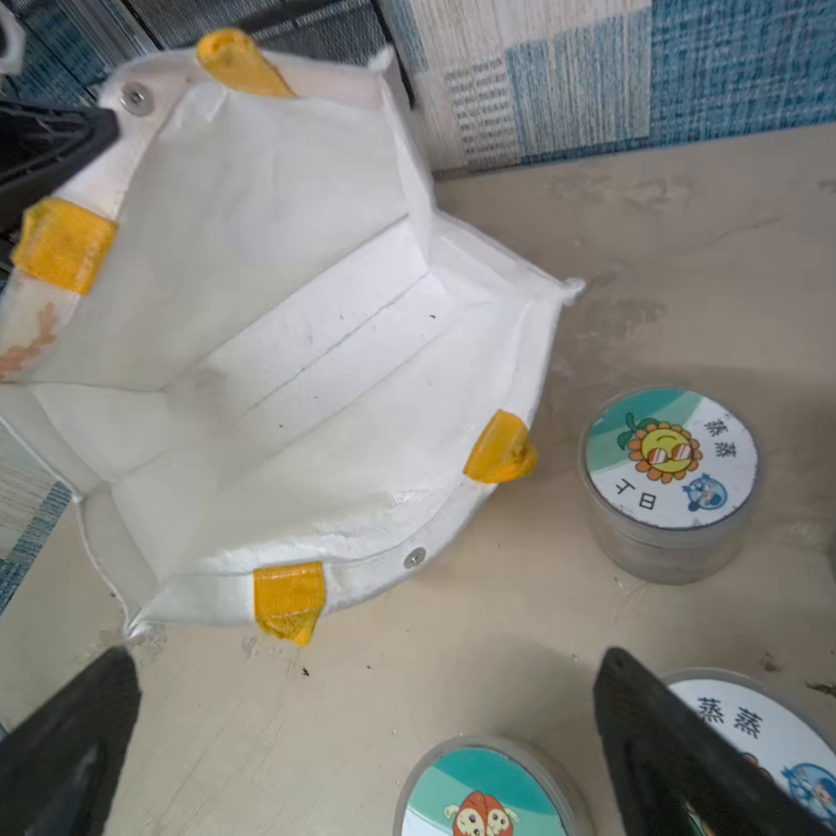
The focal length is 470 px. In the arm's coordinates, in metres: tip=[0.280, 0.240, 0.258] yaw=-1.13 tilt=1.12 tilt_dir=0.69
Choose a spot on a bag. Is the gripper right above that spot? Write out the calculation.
Bag: at (283, 326)
Going straight down, the gripper lands at: (554, 735)
Gap right in the picture ≈ -0.136 m
Gap up in the picture ≈ 0.255 m
Picture right, in the arm's axes = (cos(yaw), sin(yaw)) = (cos(-1.13), sin(-1.13)) = (0.427, -0.904)
Picture up, in the arm's axes = (-sin(yaw), cos(yaw)) = (0.904, 0.427)
Move = gap right * picture right + gap up * picture up = -0.136 * (0.427, -0.904) + 0.255 * (0.904, 0.427) = (0.172, 0.232) m
Goal = tip + move = (0.280, 0.240) + (0.172, 0.232) = (0.452, 0.472) m
Distance to move = sqrt(0.172^2 + 0.232^2) = 0.289 m
Lined up (within 0.02 m)? 0.289 >= 0.02, so no
